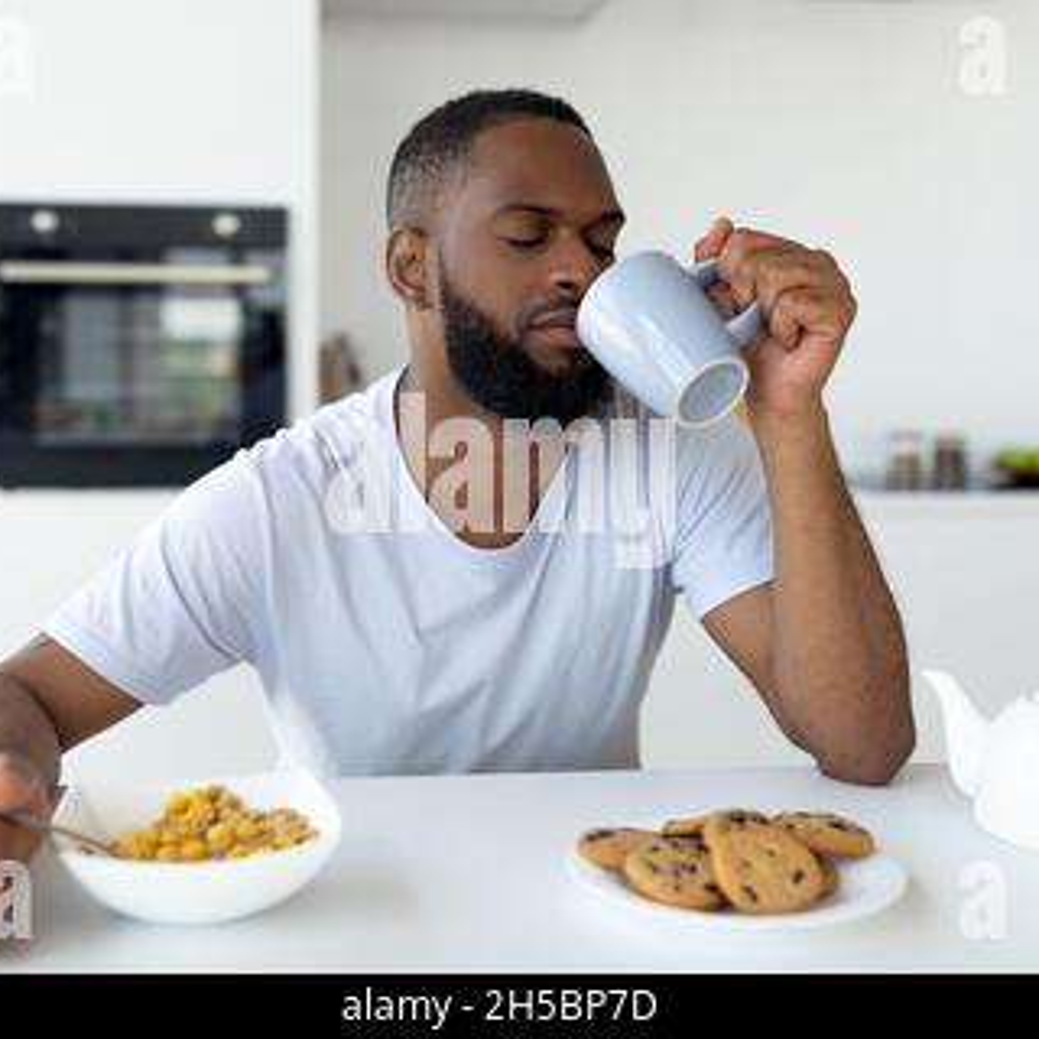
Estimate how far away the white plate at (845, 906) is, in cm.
80.2
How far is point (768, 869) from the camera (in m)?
0.805
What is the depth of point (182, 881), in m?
0.771
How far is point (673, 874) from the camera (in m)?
0.811
